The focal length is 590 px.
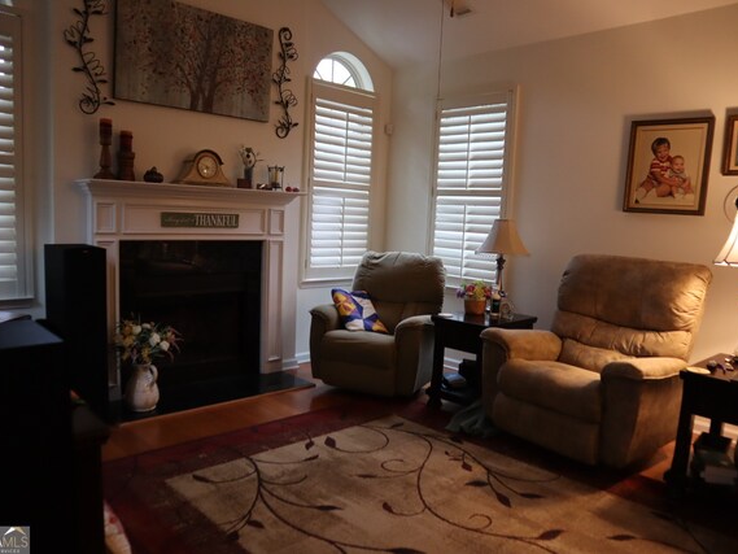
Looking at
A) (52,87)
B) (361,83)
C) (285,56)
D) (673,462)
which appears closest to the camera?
(673,462)

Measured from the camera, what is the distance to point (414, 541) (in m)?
2.31

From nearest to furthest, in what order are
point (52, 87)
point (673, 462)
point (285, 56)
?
1. point (673, 462)
2. point (52, 87)
3. point (285, 56)

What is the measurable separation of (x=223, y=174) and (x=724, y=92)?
10.4ft

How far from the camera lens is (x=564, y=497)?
2.76 metres

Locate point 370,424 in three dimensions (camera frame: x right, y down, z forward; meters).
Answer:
(0.01, 0.90, 3.58)

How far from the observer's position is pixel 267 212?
14.1 ft

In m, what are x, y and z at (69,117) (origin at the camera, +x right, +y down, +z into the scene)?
(-1.76, -0.94, 3.43)

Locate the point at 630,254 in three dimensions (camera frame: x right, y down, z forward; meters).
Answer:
(1.73, -0.15, 3.92)

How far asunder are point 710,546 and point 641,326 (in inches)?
53.1

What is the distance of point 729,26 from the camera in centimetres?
348

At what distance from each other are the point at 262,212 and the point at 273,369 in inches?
47.3

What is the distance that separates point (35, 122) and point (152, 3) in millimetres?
1028

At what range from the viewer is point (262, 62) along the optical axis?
4229 millimetres

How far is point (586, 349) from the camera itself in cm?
358

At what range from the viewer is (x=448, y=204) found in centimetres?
490

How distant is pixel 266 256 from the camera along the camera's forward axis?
14.3 feet

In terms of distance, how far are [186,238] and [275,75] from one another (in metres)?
1.41

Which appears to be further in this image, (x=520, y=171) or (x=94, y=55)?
(x=520, y=171)

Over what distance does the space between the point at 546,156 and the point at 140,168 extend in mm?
2819

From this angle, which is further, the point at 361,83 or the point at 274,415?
the point at 361,83

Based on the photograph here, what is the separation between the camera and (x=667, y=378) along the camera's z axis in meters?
2.98
